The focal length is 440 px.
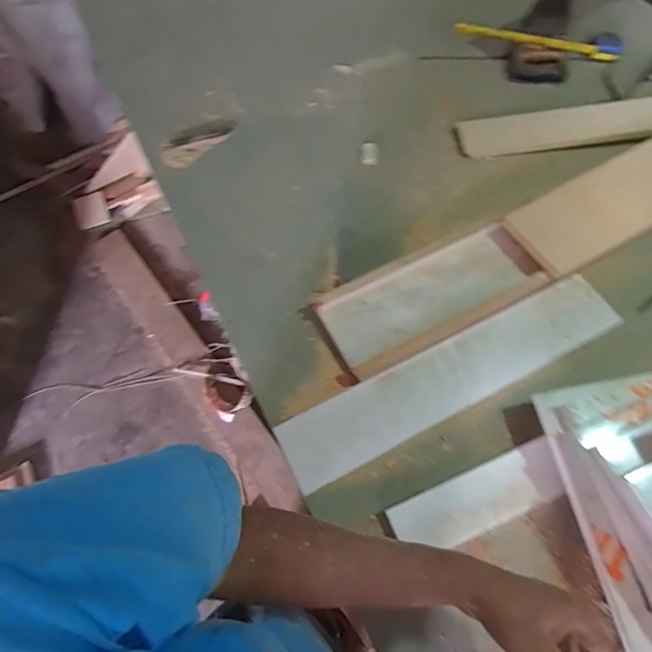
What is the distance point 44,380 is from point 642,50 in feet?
6.923

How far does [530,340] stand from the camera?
2.230 ft

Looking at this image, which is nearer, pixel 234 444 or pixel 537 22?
pixel 537 22

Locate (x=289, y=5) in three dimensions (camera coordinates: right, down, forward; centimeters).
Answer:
(-10.9, -95.2, 130.4)

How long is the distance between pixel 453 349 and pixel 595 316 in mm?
233

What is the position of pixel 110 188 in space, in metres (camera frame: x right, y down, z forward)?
(-1.003, -0.639, 2.042)

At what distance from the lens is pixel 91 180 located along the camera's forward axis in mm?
1931

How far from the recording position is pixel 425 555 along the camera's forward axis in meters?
0.388

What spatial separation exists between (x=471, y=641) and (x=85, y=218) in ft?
6.706

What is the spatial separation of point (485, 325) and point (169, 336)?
131.6 cm

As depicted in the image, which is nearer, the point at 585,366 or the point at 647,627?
the point at 647,627

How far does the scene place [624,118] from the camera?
869mm

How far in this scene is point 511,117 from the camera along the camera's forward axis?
918 mm

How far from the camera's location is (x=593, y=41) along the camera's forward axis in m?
1.017

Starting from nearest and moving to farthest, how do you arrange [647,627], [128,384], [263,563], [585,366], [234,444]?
[263,563]
[647,627]
[585,366]
[234,444]
[128,384]

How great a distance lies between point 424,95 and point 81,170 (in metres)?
1.878

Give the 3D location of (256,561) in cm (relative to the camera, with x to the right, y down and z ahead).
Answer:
(-5.9, 19.9, 36.9)

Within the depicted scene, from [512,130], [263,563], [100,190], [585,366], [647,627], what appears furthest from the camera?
[100,190]

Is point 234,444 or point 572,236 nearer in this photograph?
point 572,236

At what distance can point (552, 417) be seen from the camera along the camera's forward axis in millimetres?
590

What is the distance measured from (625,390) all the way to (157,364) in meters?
1.468

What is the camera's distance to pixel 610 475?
0.519m

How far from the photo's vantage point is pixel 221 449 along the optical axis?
1.473 metres
